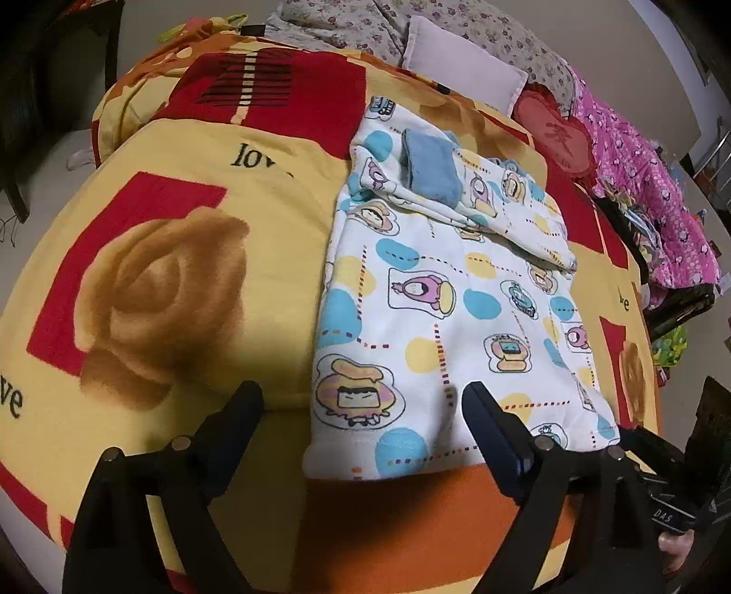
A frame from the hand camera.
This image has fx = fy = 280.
Depth order question: does the blue-cuffed sleeve at (429,168) come after the red heart cushion at (562,136) going away from the camera? (Y/N) -> N
Depth order question: does point (124,317) come after point (585,369) going away from the camera? (Y/N) -> N
Depth order question: does point (283,135) come after point (425,262) going away from the camera? (Y/N) -> Y
Depth order question: does point (356,251) come after point (160,393) going away from the camera? (Y/N) -> Y
Estimate the distance between the camera and point (154,300). Use millimeters. Roughly is fine. Leave out the unit. -> 116
